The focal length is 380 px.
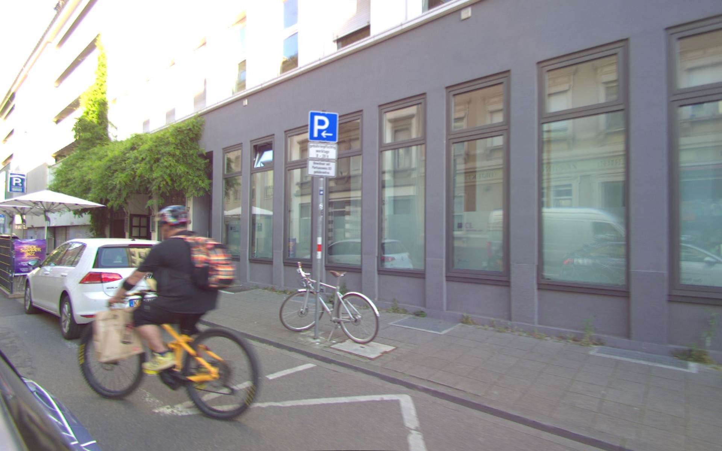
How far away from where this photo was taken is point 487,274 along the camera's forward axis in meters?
5.86

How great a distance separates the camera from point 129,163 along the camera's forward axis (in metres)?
12.2

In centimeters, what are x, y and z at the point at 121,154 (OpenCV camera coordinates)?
(-819, -239, 1314)

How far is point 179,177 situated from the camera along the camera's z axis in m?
11.4

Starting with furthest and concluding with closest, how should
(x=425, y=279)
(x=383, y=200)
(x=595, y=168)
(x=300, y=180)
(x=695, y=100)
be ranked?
1. (x=300, y=180)
2. (x=383, y=200)
3. (x=425, y=279)
4. (x=595, y=168)
5. (x=695, y=100)

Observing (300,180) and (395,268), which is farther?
(300,180)

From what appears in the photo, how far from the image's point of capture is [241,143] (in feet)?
34.0

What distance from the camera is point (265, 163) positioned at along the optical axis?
419 inches

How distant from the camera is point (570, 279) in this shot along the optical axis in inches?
213

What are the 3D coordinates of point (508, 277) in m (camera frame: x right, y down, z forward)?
(2.29, 0.78, 5.60)

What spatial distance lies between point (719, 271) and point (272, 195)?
8.07m

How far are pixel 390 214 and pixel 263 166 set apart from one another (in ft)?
13.6

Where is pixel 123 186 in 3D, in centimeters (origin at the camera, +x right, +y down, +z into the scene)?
(-771, -122, 1250)

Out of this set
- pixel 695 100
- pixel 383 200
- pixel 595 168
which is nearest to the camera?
pixel 695 100

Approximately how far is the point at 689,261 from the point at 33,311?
1029 centimetres

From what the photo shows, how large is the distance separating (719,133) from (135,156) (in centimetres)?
1389

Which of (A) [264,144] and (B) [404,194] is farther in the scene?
(A) [264,144]

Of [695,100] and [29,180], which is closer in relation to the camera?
[695,100]

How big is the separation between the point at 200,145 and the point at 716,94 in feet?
38.7

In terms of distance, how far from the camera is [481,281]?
5.90 meters

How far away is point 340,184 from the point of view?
17.9ft

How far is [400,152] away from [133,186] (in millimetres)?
9661

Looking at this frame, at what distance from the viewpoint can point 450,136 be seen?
20.4 ft
